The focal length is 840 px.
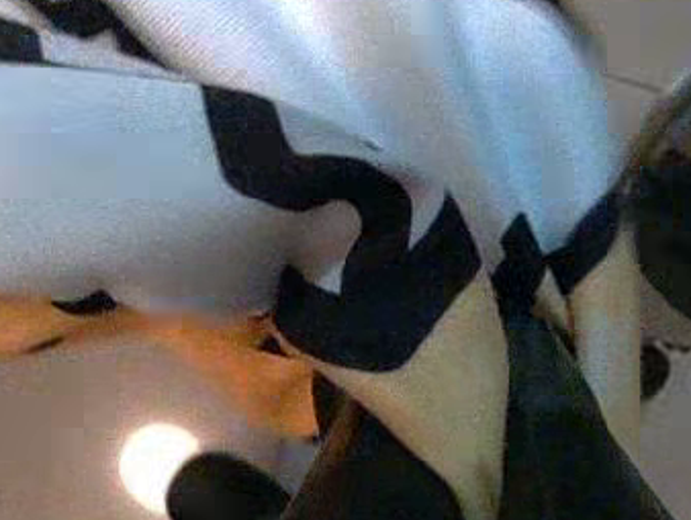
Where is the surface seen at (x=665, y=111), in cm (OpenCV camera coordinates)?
(12.4, -5.7, 32.1)

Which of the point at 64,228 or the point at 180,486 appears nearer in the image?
the point at 64,228

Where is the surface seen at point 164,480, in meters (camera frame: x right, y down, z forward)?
(-0.127, 0.156, 0.591)

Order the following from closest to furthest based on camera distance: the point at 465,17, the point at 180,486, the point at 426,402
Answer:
1. the point at 426,402
2. the point at 465,17
3. the point at 180,486

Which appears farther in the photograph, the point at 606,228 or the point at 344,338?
the point at 606,228

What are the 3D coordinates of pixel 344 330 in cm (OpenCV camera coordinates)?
(0.0, 0.6, 6.9)

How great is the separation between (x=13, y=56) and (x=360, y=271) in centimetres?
3.4

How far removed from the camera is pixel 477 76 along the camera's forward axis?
89 millimetres

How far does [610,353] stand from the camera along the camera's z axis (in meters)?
0.096

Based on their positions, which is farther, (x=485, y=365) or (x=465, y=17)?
(x=465, y=17)

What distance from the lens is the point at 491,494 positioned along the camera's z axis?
0.068m

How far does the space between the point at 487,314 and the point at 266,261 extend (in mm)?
20

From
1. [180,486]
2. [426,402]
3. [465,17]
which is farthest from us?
[180,486]

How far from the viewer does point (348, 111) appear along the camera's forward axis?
79 mm

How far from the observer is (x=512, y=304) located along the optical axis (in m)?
0.085

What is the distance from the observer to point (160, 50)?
7.7 cm

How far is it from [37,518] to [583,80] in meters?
0.571

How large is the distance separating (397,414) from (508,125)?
0.124ft

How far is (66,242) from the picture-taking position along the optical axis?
6.9 centimetres

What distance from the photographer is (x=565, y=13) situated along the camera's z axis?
0.095 meters

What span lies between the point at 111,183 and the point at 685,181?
0.888 ft

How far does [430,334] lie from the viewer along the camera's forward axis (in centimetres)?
6.8
